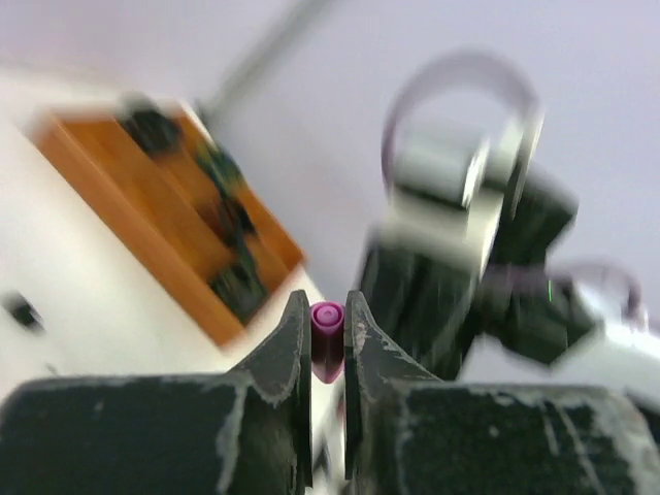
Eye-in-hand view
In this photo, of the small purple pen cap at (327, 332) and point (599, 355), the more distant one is point (599, 355).
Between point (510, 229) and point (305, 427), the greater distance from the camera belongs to point (510, 229).
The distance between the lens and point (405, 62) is 72.2 cm.
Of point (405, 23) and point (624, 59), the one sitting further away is point (405, 23).
